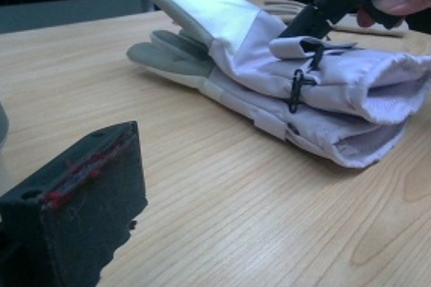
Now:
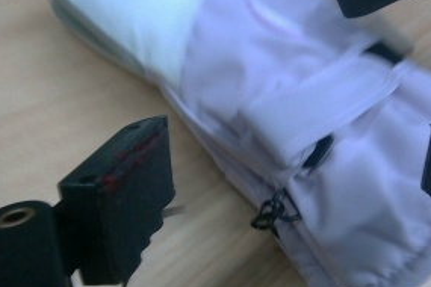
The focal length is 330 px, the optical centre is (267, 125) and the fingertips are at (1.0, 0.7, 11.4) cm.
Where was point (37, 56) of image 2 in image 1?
[117, 87]
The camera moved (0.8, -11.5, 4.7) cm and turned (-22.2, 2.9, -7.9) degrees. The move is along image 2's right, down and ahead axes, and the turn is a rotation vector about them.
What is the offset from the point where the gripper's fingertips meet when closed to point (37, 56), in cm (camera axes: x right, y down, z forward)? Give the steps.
Match in image 1: (117, 87)
Lens distortion: small
With the camera's turn undone = (117, 87) rotated by (22.2, -2.9, 7.9) degrees = (89, -86)
Parallax in y = -86 - 56 = -142 px
Pixels from centre = -86 - 125 = -211 px
Depth = (focal length · move down - pixels from centre · move ahead) / parallax = (330 · (-11.5) - (-211) · 4.7) / (-142) = (-3795 - (-991.7)) / (-142) = -2803.3 / (-142) = 19.7 cm
Right of the camera ≈ -13.9 cm
Down from the camera ≈ -4.2 cm
From the fingertips = (right, down, depth) - fingertips = (-13.9, -4.2, 19.7) - (1.0, 0.7, 11.4) = (-14.9, -4.9, 8.3) cm
Between the fingers? no
